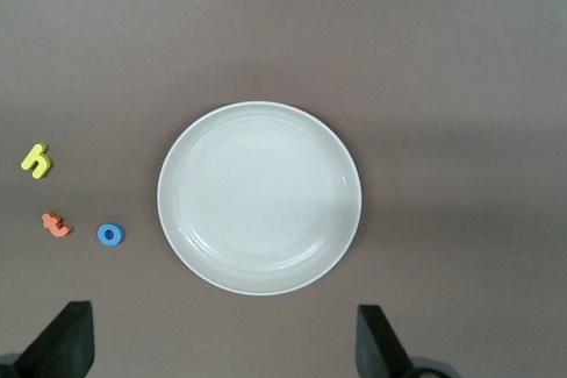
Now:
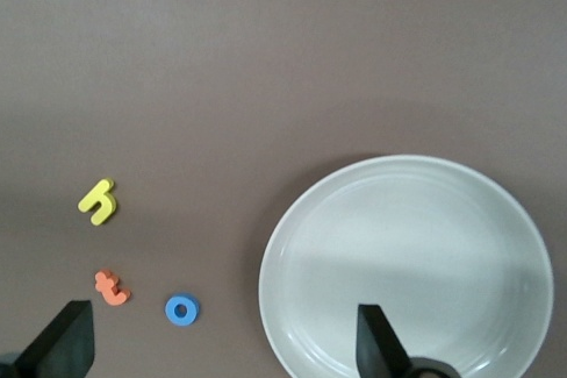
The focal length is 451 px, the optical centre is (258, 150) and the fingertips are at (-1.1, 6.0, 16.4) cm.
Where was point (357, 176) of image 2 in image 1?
[217, 120]
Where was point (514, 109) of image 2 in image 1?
[329, 62]
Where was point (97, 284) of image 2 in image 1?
[44, 222]
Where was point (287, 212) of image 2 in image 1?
[169, 151]
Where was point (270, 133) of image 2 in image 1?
[154, 95]
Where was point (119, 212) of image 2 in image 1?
[53, 166]
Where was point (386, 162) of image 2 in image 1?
[238, 107]
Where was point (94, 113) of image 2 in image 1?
[22, 94]
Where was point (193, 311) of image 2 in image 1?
[118, 233]
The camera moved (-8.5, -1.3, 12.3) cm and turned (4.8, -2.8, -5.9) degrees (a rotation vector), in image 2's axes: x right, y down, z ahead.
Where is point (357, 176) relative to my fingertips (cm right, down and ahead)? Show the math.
Match in image 1: (217, 120)
Lens distortion: small
With the camera's turn undone = (217, 120) rotated by (-4.8, 2.8, 5.9) degrees = (241, 155)
Parallax in x = 241 - 357 = -116 px
Pixels from centre = 241 - 258 = -17 px
Depth = (focal length × move right - pixels from centre × move ahead) / parallax = (451 × (-8.5) - (-17) × 12.3) / (-116) = (-3833.5 - (-209.1)) / (-116) = -3624.4 / (-116) = 31.2 cm
Right of the camera = (x - centre x) × depth / focal length = (357 - 258) × 31.2 / 451 = 6.8 cm
Down from the camera = (y - centre y) × depth / focal length = (176 - 150) × 31.2 / 451 = 1.8 cm
From the fingertips = (right, down, depth) - fingertips = (6.8, 1.8, 31.2) - (-1.1, 6.0, 16.4) = (7.9, -4.2, 14.8) cm
Between the fingers? no
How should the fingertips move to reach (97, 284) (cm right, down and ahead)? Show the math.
Match in image 1: (44, 222)
Lens distortion: small
With the camera's turn undone = (44, 222) rotated by (-4.8, 2.8, 5.9) degrees = (59, 238)
Parallax in y = 238 - 284 = -46 px
Pixels from centre = 238 - 150 = 88 px
Depth = (focal length × move down - pixels from centre × move ahead) / parallax = (451 × (-1.3) - 88 × 12.3) / (-46) = (-586.3 - 1082.4) / (-46) = -1668.7 / (-46) = 36.3 cm
Right of the camera = (x - centre x) × depth / focal length = (97 - 258) × 36.3 / 451 = -13.0 cm
Down from the camera = (y - centre y) × depth / focal length = (284 - 150) × 36.3 / 451 = 10.8 cm
From the fingertips = (right, down, depth) - fingertips = (-13.0, 10.8, 36.3) - (-1.1, 6.0, 16.4) = (-11.9, 4.8, 19.9) cm
Between the fingers? no
